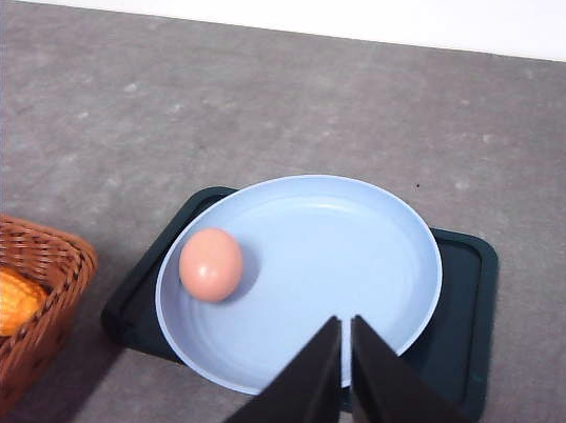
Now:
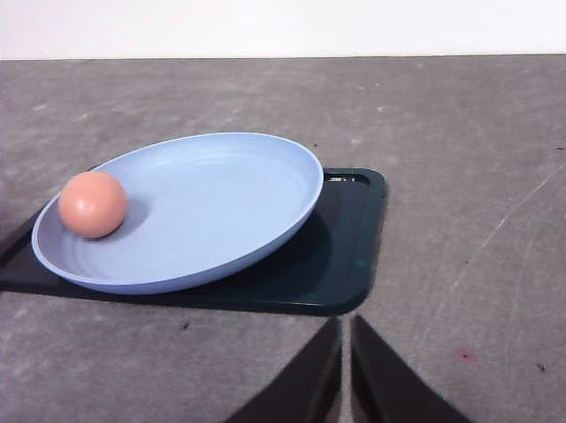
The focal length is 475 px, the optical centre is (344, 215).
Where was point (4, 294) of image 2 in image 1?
[129, 351]
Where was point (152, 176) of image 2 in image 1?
[258, 219]
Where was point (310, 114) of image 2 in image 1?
[410, 136]
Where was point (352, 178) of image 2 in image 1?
[463, 248]
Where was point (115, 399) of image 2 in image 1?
out of view
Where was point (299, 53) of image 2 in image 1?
[395, 38]
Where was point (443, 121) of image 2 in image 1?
[556, 168]
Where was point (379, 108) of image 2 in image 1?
[486, 138]
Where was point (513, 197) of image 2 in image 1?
out of view
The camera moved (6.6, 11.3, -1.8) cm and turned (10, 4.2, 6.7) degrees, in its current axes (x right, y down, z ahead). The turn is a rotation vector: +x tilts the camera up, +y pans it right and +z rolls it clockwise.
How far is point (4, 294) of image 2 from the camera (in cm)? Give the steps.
Same point in image 1: (129, 351)
Lens distortion: small
Corrected for the turn = (129, 351) rotated by (-10, -4.2, -6.7) degrees = (92, 484)
Disparity in y = 484 - 294 = 190 px
Pixels from centre = 484 - 215 = 269 px
Depth = (focal length · move down - pixels from centre · move ahead) / disparity = (475 · 11.3 - 269 · (-1.8)) / 190 = (5367.5 - (-484.2)) / 190 = 5851.7 / 190 = 30.8 cm
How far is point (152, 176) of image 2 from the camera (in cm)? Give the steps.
Same point in image 1: (258, 219)
Lens distortion: small
Corrected for the turn = (258, 219) rotated by (-10, -4.2, -6.7) degrees = (226, 316)
Disparity in y = 316 - 176 = 140 px
Pixels from centre = 316 - 215 = 101 px
Depth = (focal length · move down - pixels from centre · move ahead) / disparity = (475 · 11.3 - 101 · (-1.8)) / 140 = (5367.5 - (-181.8)) / 140 = 5549.3 / 140 = 39.6 cm
